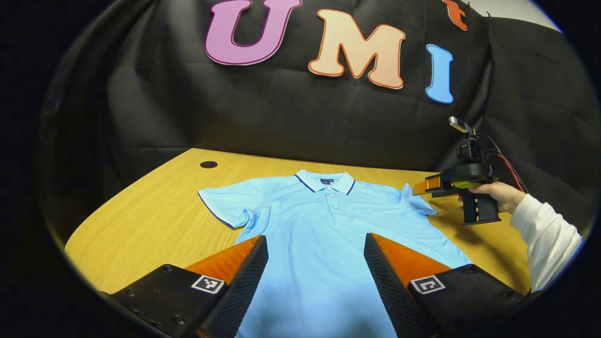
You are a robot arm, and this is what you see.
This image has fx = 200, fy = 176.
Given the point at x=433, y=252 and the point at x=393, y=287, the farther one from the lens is the point at x=433, y=252.
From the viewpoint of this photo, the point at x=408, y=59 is 484 millimetres away.
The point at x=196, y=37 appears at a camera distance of 436 millimetres.
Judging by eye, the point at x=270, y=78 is 526 millimetres from the camera.
